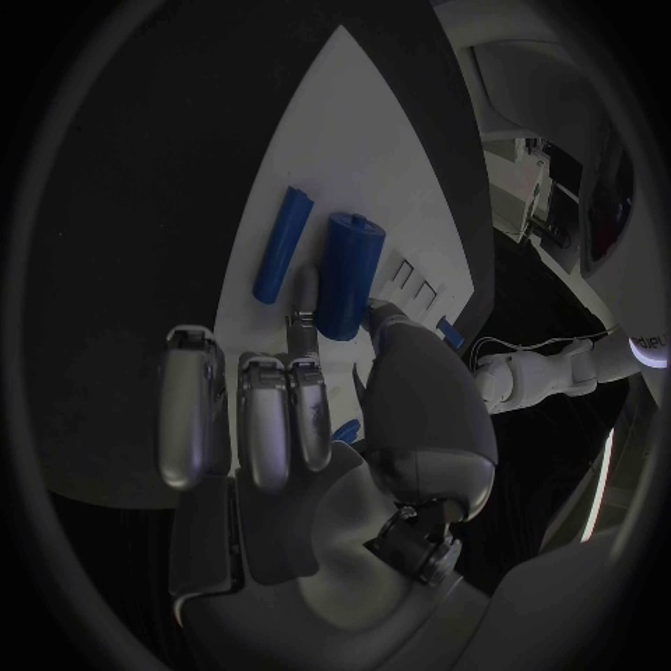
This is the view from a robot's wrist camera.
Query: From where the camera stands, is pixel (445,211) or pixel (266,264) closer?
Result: pixel (266,264)
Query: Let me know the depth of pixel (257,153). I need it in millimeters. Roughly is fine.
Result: 70 millimeters
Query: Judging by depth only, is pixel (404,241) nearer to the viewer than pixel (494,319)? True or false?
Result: true
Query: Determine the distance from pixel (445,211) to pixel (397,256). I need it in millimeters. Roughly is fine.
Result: 71 millimeters
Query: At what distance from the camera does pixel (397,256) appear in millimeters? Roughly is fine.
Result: 154 millimeters
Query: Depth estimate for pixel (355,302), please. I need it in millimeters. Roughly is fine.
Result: 107 millimeters
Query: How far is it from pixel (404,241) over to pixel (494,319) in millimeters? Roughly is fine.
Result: 1197 millimeters
